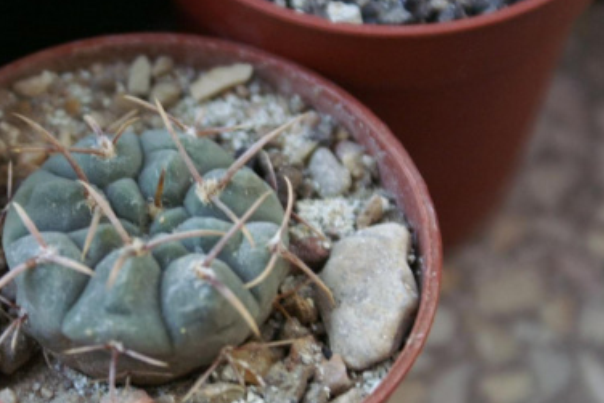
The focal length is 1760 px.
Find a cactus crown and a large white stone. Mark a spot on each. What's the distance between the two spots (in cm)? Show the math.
Cactus crown: at (143, 251), depth: about 23.9 cm
Large white stone: at (370, 294), depth: about 26.2 cm
Gap in the image plane: about 3.4 cm
Depth gap = 26.2 - 23.9 = 2.3 cm
Total distance = sqrt(gap in the image plane^2 + depth gap^2) = sqrt(3.4^2 + 2.3^2) = 4.1 cm
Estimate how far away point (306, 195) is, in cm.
28.4
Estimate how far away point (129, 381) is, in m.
0.25
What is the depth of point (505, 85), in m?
0.31
